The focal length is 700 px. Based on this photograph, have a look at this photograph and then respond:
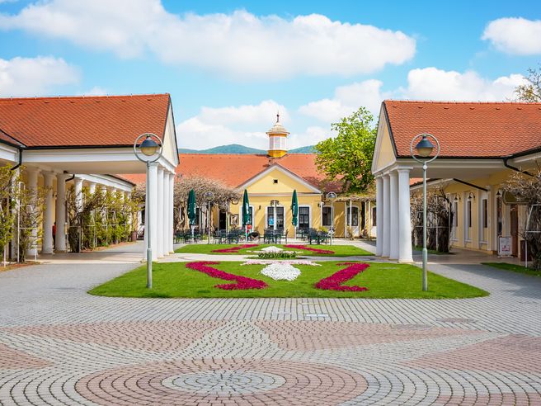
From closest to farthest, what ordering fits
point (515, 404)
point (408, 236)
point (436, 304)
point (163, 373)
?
point (515, 404), point (163, 373), point (436, 304), point (408, 236)

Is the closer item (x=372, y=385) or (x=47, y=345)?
(x=372, y=385)

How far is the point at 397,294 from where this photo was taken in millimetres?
13505

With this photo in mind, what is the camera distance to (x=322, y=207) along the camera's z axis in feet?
161

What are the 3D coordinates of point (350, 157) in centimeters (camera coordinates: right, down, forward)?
(516, -297, 4510)

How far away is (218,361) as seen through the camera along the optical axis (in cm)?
719

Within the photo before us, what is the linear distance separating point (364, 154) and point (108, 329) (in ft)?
120

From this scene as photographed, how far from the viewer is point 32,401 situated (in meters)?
5.60

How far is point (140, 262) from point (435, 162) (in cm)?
1000

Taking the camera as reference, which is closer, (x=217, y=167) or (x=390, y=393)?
(x=390, y=393)

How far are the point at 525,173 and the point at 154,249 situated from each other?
1234 centimetres

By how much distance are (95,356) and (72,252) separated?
21.9 m

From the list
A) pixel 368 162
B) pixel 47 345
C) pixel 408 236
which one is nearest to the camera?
pixel 47 345

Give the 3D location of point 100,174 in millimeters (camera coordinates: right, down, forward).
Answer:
(-8319, -1391, 34123)

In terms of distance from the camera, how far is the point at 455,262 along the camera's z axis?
74.7ft

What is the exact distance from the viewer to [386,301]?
41.5 ft

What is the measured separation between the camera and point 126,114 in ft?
81.0

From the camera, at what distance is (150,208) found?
19365 mm

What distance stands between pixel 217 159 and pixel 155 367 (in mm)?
50592

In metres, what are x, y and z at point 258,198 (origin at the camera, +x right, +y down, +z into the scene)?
(-0.83, -0.32, 48.86)

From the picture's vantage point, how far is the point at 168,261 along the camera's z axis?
22631 mm

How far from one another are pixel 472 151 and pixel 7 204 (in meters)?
14.4

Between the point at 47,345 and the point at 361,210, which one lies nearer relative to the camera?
the point at 47,345
